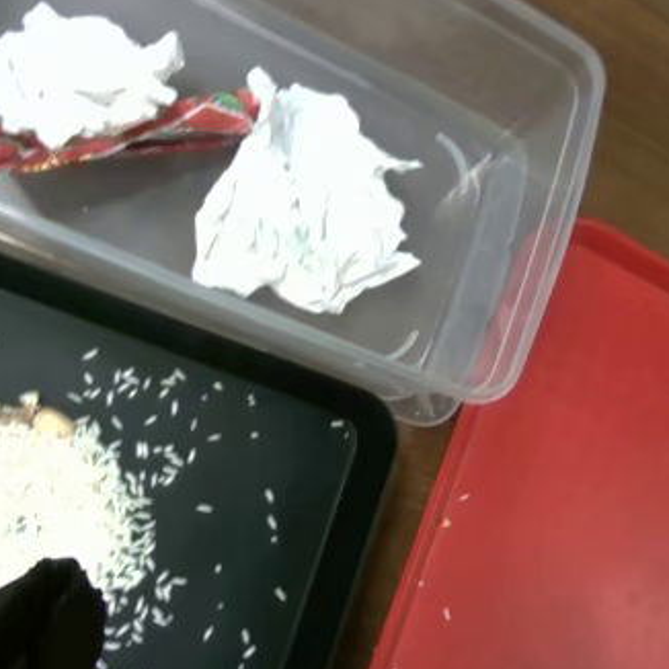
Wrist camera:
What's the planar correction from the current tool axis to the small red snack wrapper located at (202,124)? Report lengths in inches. left: 4.2, up: 1.3
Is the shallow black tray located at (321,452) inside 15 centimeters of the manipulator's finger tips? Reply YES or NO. NO
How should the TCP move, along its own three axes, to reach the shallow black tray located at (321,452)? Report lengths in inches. left: 2.0, down: 4.9, forward: 8.7
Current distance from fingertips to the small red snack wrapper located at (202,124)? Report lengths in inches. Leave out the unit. 11.5
